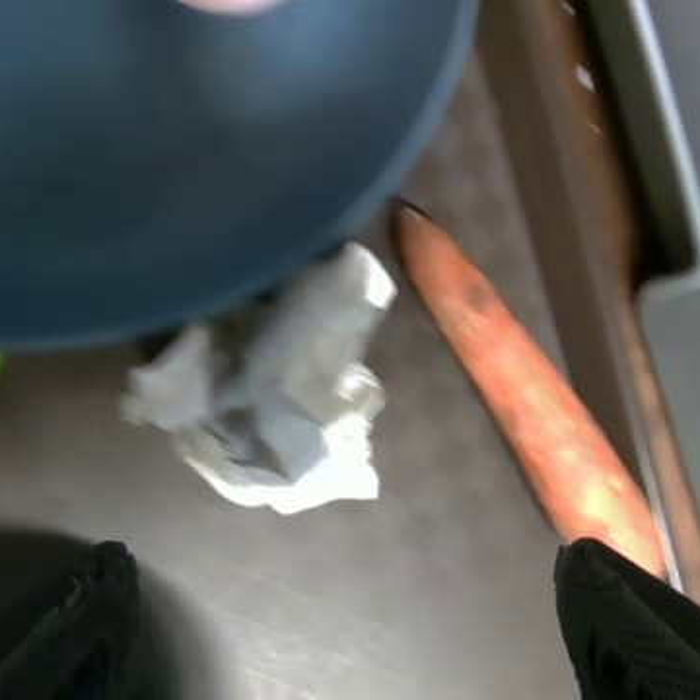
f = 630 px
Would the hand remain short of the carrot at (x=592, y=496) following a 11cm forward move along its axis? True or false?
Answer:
false
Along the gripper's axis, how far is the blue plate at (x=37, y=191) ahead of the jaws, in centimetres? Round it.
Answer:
9cm
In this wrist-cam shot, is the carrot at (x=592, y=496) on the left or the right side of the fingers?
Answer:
right
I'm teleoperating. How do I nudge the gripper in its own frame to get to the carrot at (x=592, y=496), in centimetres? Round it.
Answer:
7cm right, 5cm down and 8cm forward
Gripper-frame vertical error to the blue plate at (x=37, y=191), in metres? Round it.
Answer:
0.04m up
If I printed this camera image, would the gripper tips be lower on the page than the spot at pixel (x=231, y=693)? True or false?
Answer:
false
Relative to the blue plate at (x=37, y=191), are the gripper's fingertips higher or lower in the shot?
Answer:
lower
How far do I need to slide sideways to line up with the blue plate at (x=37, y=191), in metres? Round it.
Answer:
0.08m left
